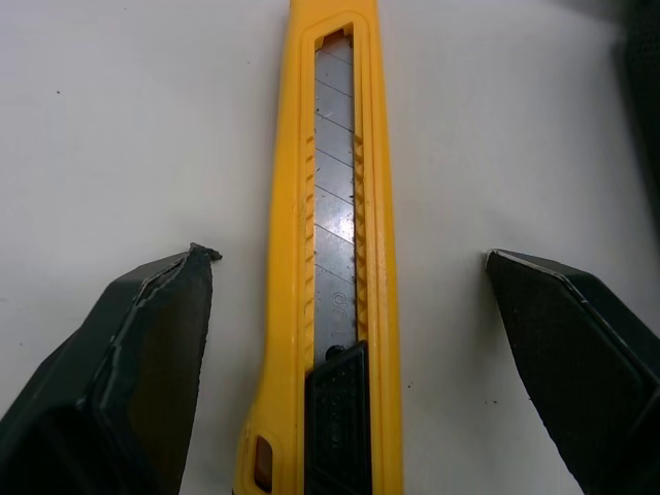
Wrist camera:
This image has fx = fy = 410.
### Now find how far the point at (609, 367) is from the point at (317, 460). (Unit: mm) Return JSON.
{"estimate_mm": 51}

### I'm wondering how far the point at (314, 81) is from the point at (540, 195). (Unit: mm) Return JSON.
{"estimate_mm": 67}

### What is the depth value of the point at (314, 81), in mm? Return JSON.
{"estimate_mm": 99}

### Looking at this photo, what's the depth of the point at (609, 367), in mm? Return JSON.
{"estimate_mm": 60}

